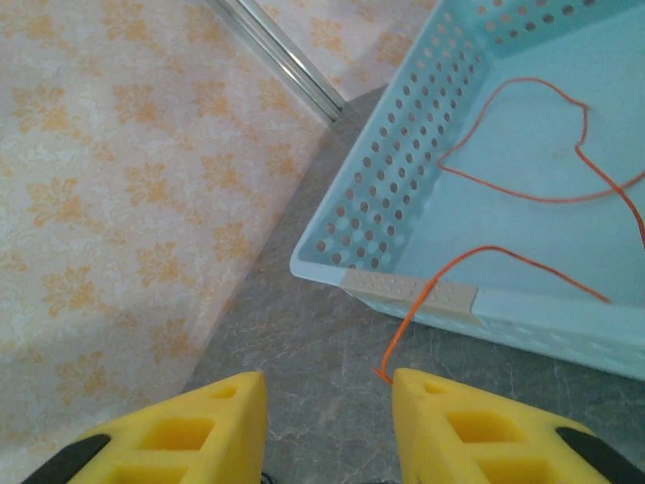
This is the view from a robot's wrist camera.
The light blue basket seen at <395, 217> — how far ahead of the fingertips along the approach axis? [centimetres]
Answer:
21.8 cm.
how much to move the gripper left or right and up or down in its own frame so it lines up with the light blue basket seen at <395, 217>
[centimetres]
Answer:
5.4 cm to the right and 4.8 cm down.
